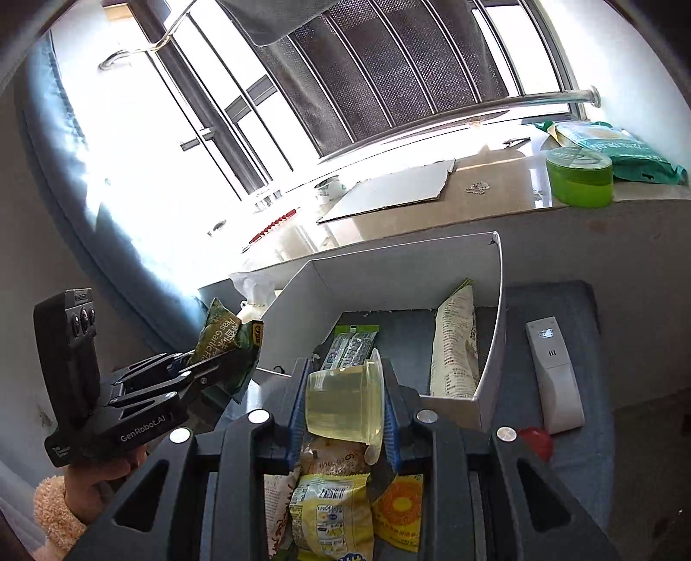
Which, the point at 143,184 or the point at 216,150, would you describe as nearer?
the point at 143,184

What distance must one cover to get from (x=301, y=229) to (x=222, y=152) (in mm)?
667

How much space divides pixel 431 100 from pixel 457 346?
641 mm

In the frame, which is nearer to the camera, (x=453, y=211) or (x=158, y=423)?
(x=158, y=423)

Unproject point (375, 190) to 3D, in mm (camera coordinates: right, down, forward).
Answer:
(76, -234, 542)

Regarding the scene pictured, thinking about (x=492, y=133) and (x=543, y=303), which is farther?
(x=492, y=133)

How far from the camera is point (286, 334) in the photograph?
1.261ft

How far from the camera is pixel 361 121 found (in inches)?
25.14

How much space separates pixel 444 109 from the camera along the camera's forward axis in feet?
1.742

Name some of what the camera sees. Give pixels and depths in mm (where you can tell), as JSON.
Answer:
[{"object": "white remote", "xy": [555, 376], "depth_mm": 195}, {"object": "green packet", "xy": [352, 345], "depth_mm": 388}, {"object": "white snack bag", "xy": [454, 345], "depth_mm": 259}, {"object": "clear jelly cup", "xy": [343, 406]}, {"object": "green tub", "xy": [579, 175]}]

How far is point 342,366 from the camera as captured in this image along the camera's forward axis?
1.194ft

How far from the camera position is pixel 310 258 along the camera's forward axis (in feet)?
1.488

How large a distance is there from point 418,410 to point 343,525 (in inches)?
7.37

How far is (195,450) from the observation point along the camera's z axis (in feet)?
0.196

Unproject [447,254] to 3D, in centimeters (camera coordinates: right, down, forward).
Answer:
(13.1, -5.4, 30.6)

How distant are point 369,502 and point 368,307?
0.308m

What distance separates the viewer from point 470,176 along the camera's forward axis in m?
0.394

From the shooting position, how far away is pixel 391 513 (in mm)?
180
